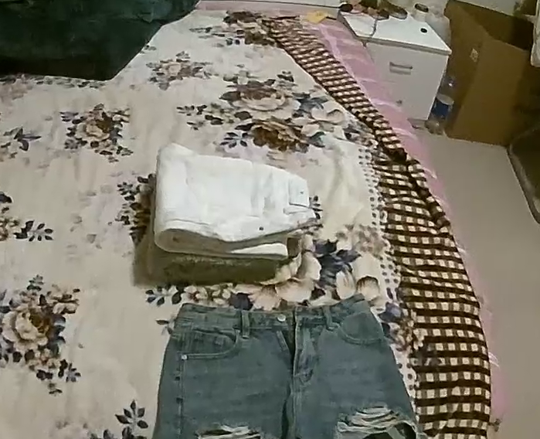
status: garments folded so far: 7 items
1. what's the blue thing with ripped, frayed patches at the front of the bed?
a pair of ripped denim jeans or shorts
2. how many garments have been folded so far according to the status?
the status says 7 items have been folded so far.
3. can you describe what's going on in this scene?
a bed with a floral cover and a checked border has some clothes on it, including ripped denim and a folded white stack. a dark green item lies at the far left of the bed. beside the bed there's a white cabinet with small things on top, plus a cardboard box and a bottle on the floor.
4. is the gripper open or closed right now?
i can't tell, since no gripper is visible in the photo.
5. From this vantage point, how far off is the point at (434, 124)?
2317 mm
